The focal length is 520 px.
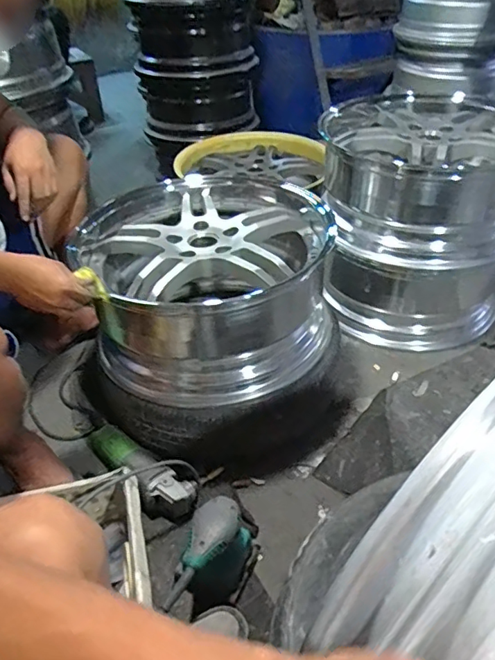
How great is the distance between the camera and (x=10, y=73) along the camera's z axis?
1436 millimetres

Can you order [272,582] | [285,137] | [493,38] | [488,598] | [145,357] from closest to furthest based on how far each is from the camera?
[488,598] → [272,582] → [145,357] → [493,38] → [285,137]

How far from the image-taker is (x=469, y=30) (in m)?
1.48

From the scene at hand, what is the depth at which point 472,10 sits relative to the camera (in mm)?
1456

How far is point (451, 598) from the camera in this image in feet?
1.22

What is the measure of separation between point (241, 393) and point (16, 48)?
1.10 meters

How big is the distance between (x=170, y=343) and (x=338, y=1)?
1.84 metres

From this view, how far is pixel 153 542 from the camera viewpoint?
0.91 m

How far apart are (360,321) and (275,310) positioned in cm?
58.1

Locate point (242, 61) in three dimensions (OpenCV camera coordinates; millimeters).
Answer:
(-19, -960, 1878)

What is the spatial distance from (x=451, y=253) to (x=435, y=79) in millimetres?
701

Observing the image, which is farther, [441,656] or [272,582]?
[272,582]

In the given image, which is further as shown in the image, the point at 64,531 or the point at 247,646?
the point at 64,531

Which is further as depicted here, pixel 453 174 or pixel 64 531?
pixel 453 174

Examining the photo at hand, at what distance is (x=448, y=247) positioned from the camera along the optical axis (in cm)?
116.6

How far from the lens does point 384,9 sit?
2.15 metres

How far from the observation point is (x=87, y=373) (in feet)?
3.94

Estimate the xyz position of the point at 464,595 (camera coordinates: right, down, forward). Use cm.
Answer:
(15.3, 18.8, 37.1)

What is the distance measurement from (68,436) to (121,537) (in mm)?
309

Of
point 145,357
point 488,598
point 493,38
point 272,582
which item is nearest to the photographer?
point 488,598

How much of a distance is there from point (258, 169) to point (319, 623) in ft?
4.85

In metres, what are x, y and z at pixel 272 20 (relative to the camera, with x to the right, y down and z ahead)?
(0.098, -1.238, 2.097)

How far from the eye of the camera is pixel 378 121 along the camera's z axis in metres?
1.28
